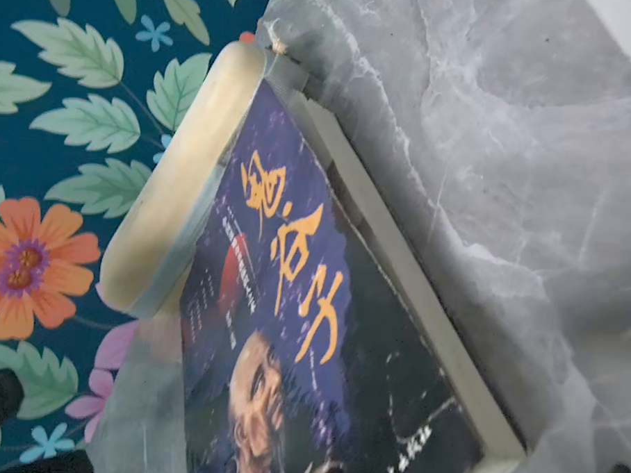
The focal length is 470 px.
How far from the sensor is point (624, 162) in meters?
0.117

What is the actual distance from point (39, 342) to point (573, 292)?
1.537 feet

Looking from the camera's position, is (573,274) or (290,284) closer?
(573,274)

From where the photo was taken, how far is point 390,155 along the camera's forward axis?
21.9cm

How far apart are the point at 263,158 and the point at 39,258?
305 mm

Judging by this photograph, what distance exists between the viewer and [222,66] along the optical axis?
1.035 feet

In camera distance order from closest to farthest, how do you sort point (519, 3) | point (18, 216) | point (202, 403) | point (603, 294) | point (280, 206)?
point (603, 294) → point (519, 3) → point (280, 206) → point (202, 403) → point (18, 216)

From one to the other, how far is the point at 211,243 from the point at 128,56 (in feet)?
0.888

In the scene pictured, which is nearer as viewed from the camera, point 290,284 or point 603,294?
point 603,294

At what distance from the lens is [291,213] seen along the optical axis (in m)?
0.222

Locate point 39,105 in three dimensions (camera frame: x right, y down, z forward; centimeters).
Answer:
(-20.9, -10.1, 47.0)

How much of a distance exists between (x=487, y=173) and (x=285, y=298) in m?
0.098

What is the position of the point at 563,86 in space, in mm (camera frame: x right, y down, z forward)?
(84, -49, 144)

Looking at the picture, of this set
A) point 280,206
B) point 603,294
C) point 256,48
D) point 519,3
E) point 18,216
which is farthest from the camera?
point 18,216

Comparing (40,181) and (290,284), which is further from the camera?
(40,181)

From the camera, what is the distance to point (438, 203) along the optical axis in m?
0.180

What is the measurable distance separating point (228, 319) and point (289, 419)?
0.083m

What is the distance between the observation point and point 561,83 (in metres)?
0.145

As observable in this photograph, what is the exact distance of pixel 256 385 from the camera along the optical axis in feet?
0.708

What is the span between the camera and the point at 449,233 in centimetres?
16.9

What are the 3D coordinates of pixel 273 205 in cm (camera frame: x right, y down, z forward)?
(-1.6, -1.4, 23.8)

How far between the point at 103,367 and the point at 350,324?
395 mm

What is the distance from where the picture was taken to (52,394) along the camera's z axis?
19.44 inches
